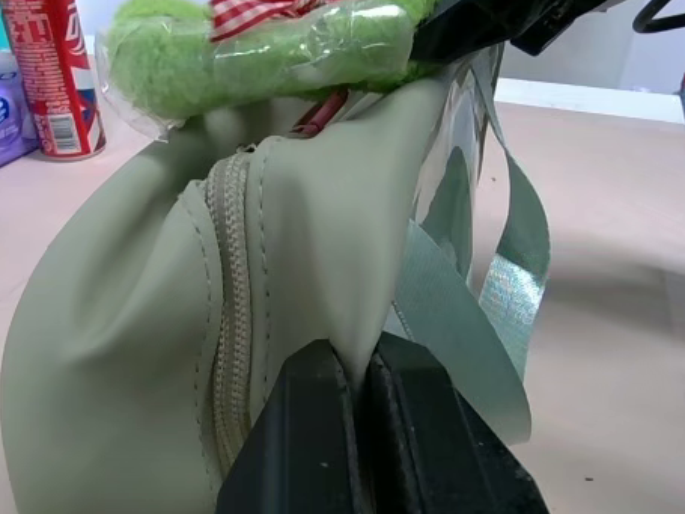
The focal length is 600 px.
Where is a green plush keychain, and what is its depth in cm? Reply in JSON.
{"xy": [158, 59], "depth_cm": 11.8}
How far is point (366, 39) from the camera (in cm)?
11.6
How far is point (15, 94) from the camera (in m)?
0.466
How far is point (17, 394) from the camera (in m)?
0.110
